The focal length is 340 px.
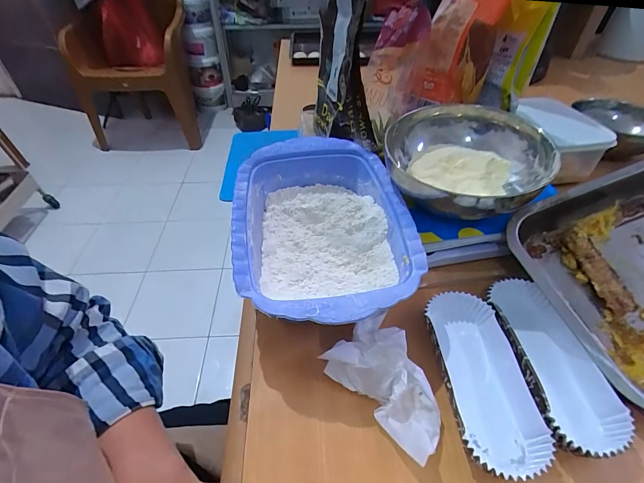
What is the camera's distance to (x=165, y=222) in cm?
166.0

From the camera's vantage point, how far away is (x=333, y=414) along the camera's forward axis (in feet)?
0.916

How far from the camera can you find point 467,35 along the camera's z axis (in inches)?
15.77

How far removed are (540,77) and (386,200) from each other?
0.693 metres

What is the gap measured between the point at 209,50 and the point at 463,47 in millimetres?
1804

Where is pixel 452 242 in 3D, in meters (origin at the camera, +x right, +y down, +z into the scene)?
(0.139, 0.002, 0.363)

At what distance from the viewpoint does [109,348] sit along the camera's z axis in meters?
0.293

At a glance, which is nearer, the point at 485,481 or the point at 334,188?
the point at 485,481

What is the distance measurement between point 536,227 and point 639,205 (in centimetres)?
11.7

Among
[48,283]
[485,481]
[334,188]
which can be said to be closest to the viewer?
[485,481]

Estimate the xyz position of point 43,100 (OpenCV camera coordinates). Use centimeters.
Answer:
(-177.9, -90.3, 217.1)

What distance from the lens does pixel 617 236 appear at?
0.352m

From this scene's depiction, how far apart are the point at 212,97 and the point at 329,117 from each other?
1.958 meters

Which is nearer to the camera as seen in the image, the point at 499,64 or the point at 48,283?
the point at 48,283

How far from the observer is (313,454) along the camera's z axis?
261 millimetres

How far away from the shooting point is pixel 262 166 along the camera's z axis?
1.401 ft

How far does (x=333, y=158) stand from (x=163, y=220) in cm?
147.1

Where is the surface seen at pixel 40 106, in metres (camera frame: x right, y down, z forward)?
(-1.767, -0.848, 2.134)

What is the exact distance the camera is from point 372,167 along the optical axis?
1.398 feet

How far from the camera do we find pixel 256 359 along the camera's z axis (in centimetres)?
31.4

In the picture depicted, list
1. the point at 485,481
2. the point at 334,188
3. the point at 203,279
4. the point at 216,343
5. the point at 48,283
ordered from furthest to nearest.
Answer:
the point at 203,279 > the point at 216,343 > the point at 334,188 > the point at 48,283 > the point at 485,481

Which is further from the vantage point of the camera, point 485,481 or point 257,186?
point 257,186

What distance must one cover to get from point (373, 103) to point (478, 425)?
41.4cm
